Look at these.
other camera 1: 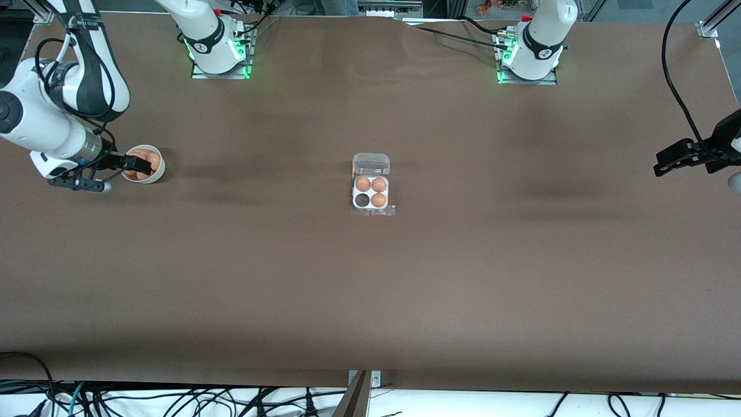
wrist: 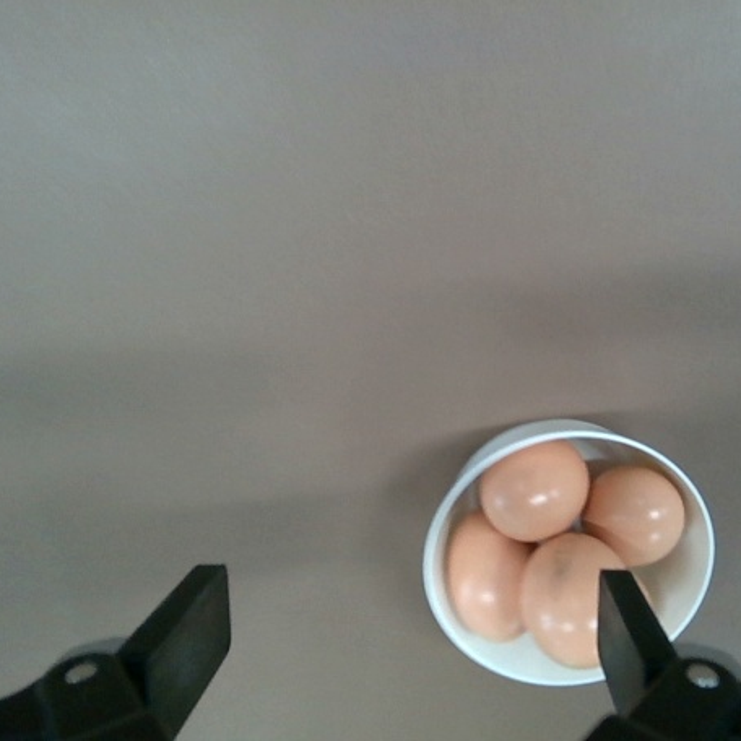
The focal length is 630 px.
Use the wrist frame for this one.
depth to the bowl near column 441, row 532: 0.27m
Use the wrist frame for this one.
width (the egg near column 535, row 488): 0.05m
